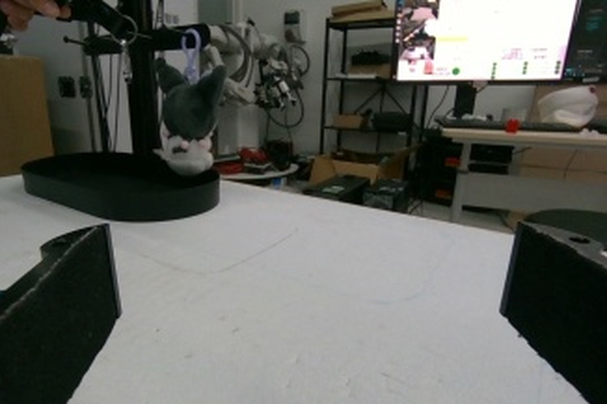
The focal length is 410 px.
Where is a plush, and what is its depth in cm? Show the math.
Pixel: (190, 103)
Endpoints: (175, 169), (188, 83)
Span in the image = √((188 - 175)² + (169 - 83)²) = 87 px
Actual span ≈ 10.0 cm
Distance from the camera = focal length · actual span / span in the image = 410 · 10.0 / 87 = 47.1 cm
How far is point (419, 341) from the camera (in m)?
0.225
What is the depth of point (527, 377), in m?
0.198
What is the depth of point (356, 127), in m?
3.108
